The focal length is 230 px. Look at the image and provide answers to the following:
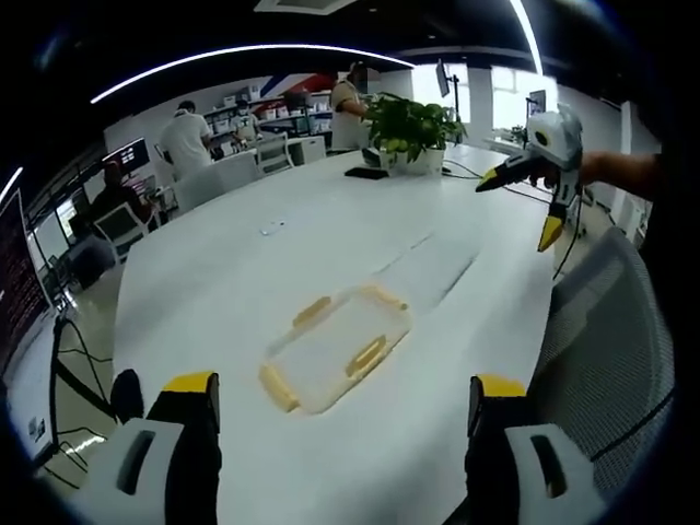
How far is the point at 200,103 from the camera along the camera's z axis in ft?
11.617

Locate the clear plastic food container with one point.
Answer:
[334,349]

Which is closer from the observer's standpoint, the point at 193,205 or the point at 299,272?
the point at 299,272

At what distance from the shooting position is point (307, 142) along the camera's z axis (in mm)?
3093

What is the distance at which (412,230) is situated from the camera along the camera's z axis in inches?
18.76

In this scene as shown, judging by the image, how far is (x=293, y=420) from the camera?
200 millimetres

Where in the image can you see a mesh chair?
(613,350)

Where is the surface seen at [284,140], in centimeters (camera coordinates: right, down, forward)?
(-88.7, -185.5, 286.4)

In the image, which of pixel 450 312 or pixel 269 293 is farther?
pixel 269 293

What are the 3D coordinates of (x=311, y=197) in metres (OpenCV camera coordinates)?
(-0.112, -0.227, 0.695)

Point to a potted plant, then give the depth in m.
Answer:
(409, 131), 0.705 m

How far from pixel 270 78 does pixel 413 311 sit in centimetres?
659.2

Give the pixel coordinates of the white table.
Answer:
(219, 286)

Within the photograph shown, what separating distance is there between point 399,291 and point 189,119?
106.66 inches

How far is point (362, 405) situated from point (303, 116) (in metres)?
5.148

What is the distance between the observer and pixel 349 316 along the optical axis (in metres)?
0.308

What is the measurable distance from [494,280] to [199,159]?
263.4cm

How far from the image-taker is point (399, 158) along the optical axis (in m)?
0.800

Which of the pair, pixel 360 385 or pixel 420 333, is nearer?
pixel 360 385

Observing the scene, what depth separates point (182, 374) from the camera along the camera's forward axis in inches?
9.49

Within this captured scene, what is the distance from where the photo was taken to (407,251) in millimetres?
416
